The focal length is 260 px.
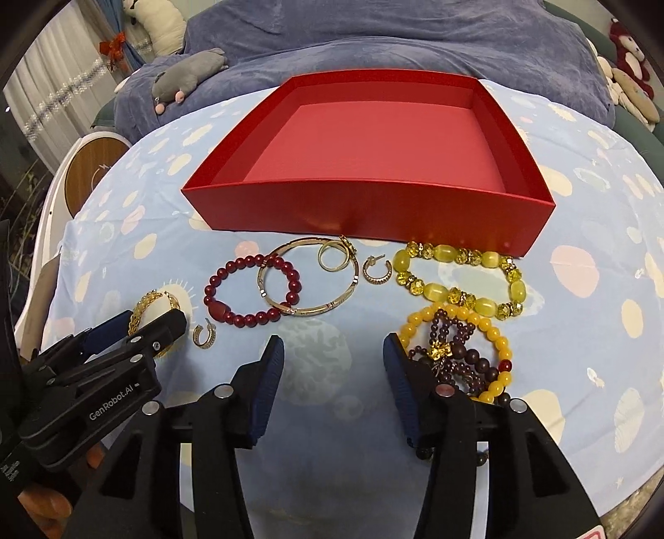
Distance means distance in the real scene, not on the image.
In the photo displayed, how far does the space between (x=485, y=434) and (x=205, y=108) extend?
2.199 ft

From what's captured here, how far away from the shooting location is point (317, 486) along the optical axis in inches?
3.87

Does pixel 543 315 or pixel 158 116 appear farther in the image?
pixel 158 116

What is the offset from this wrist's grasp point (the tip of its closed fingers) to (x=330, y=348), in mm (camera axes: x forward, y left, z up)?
(6, 3, -1)

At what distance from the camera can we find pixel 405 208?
133 millimetres

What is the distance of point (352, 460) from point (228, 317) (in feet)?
0.362

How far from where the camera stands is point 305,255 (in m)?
0.169

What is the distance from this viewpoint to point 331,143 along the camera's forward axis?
0.761 feet

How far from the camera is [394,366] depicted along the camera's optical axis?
101 millimetres

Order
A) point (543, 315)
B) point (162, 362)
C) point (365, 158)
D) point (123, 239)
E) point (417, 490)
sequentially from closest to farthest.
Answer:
point (417, 490), point (543, 315), point (162, 362), point (365, 158), point (123, 239)

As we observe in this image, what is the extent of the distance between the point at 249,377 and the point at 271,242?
0.113 meters

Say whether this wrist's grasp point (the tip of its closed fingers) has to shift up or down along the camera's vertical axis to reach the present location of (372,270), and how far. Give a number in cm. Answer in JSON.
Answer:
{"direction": "up", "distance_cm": 4.2}

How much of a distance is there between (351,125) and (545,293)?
24.5 centimetres

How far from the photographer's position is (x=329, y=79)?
260 millimetres

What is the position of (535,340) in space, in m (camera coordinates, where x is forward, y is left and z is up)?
(0.112, -0.117, -0.035)

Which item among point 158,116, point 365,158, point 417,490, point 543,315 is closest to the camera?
point 417,490

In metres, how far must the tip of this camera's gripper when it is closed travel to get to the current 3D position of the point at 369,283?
0.045

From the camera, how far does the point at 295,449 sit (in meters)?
0.110

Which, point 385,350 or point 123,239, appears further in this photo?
point 123,239

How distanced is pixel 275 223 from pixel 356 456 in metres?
0.152

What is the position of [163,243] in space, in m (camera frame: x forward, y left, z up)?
(0.209, 0.165, 0.035)

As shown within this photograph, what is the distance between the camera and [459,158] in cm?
19.3

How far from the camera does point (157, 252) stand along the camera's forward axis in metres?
0.204

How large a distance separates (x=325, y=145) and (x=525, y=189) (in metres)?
0.185

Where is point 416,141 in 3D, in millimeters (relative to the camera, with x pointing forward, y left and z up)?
(214, -80, 133)

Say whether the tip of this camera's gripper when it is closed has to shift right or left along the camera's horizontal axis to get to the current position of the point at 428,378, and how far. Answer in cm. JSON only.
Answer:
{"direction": "right", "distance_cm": 3.3}
